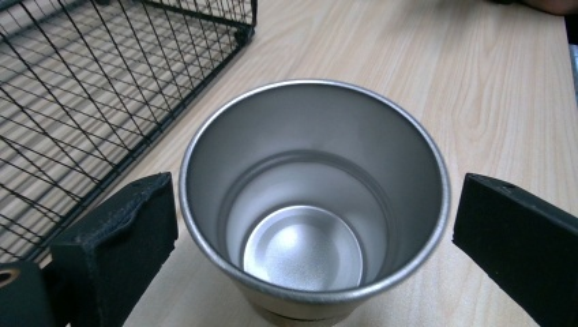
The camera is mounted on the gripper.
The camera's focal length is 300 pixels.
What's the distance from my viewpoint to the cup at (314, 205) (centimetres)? 14.9 centimetres
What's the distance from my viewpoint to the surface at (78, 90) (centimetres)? 23.9 centimetres
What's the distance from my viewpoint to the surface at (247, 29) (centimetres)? 27.4 centimetres
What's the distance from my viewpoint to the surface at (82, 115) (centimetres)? 22.2 centimetres
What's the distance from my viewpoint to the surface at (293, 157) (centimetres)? 13.5 centimetres
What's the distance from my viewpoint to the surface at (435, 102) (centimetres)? 22.8 centimetres
